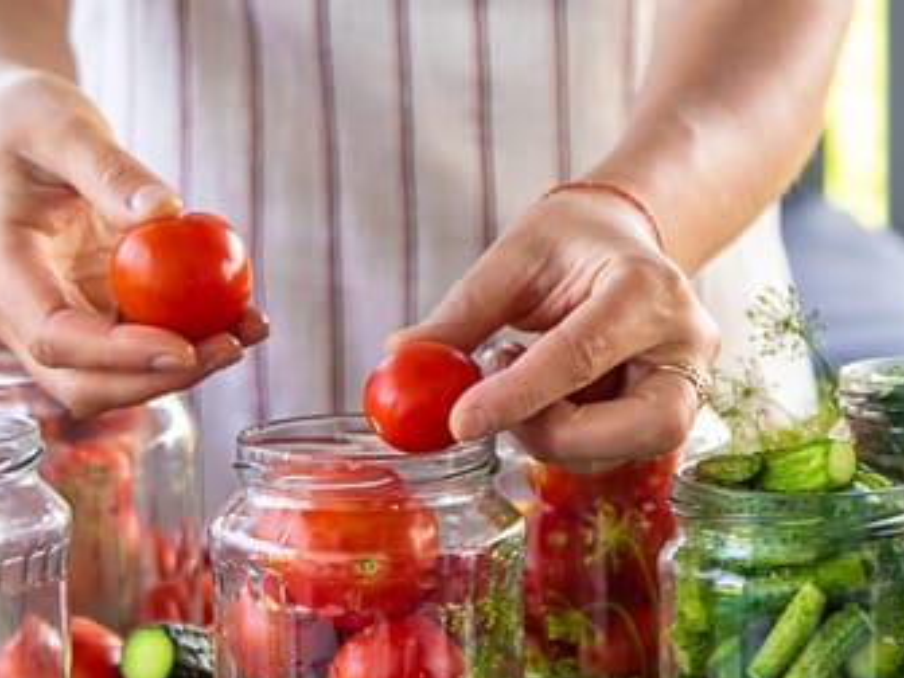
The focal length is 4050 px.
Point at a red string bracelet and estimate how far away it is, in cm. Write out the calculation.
Pixel: (617, 195)
Edge pixels: (555, 184), (668, 243)
Apparent size = √((668 - 555)² + (243 - 184)²) = 127 px
True size ≈ 4.8 cm
Distance from the camera = focal length · true size / apparent size = 4050 · 4.8 / 127 = 153.1 cm
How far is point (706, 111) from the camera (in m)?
1.620
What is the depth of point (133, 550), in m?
1.579
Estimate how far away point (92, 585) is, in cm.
156.9
